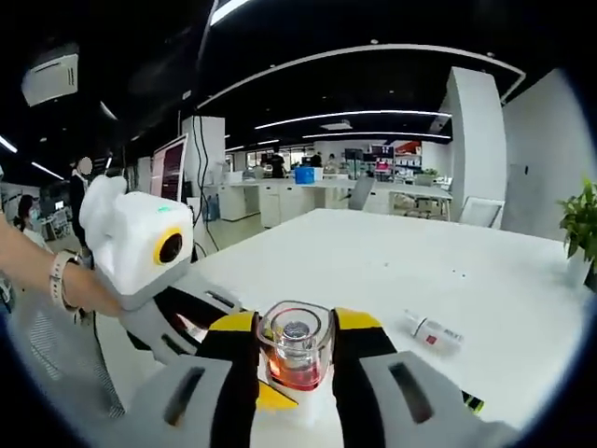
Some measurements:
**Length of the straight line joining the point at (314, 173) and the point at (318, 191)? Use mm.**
294

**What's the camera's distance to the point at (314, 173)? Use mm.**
2904

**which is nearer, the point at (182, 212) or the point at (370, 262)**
point at (182, 212)

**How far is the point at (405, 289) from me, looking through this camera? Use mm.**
355

